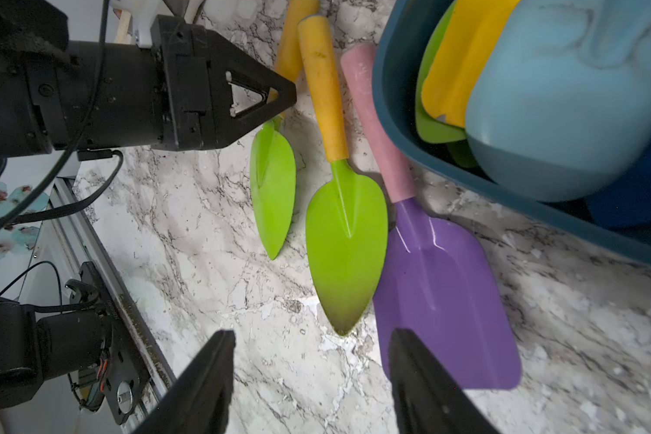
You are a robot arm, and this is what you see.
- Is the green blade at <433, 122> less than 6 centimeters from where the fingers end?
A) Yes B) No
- B
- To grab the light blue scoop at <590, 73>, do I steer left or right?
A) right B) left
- A
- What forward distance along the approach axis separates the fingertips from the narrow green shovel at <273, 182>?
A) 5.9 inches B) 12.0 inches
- A
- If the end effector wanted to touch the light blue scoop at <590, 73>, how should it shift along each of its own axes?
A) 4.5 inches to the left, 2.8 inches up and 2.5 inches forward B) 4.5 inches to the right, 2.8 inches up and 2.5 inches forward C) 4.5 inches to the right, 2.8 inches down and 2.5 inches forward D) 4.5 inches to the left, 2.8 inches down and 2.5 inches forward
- B
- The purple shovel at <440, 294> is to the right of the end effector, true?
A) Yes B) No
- A
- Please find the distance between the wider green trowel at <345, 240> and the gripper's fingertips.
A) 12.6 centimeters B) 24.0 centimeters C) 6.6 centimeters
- A
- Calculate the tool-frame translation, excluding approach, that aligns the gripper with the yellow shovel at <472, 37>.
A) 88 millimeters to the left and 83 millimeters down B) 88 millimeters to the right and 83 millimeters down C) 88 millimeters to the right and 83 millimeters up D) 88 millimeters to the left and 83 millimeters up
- C
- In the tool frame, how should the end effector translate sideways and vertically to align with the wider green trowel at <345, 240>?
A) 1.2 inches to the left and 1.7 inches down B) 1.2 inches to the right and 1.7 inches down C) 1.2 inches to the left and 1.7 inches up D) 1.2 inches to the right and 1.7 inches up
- B
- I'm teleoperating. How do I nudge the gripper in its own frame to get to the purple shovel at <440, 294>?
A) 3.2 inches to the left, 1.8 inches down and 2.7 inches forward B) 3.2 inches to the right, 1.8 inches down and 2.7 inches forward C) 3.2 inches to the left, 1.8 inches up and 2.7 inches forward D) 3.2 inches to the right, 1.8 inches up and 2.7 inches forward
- B
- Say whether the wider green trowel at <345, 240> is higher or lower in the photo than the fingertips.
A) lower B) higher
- B
